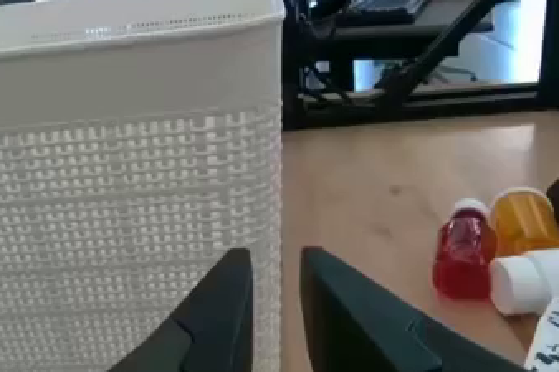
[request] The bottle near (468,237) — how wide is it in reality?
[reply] ~3.7 centimetres
